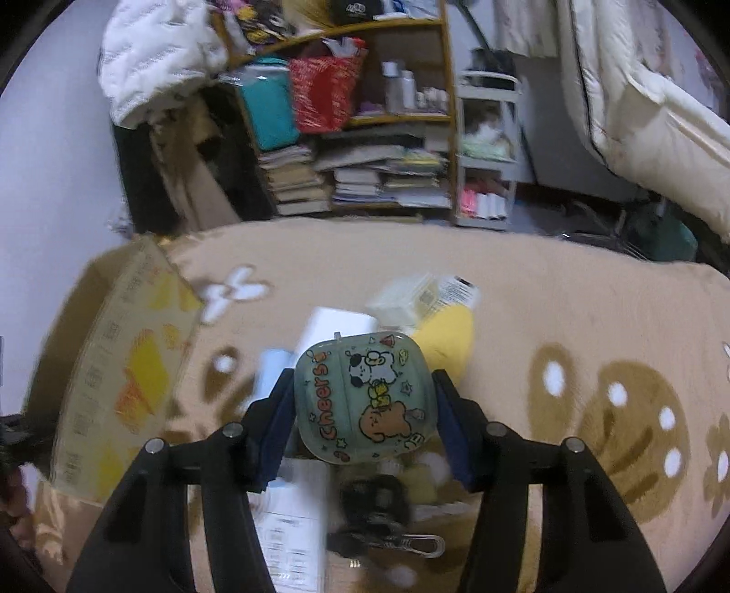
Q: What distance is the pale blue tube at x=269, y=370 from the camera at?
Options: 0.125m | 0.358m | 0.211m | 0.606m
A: 0.211m
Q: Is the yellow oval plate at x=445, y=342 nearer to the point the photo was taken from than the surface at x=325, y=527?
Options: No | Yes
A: No
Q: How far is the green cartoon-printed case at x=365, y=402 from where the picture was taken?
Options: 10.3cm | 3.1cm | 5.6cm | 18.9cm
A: 10.3cm
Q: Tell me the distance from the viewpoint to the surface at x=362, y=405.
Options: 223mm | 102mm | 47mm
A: 102mm
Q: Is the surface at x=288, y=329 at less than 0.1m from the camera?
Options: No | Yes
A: No
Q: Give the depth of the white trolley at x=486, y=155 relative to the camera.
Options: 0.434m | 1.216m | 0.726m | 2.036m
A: 0.726m
